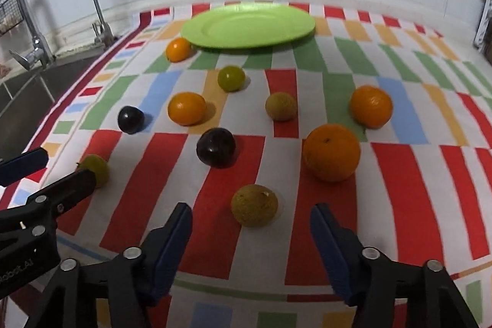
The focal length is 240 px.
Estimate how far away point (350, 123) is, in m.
0.203
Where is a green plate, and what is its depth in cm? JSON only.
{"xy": [240, 26], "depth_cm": 36.6}
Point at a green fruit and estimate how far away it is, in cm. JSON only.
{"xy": [232, 77], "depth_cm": 23.3}
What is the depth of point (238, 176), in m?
0.175
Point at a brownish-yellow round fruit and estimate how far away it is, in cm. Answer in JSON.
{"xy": [255, 202], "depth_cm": 13.5}
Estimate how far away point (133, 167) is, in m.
0.185
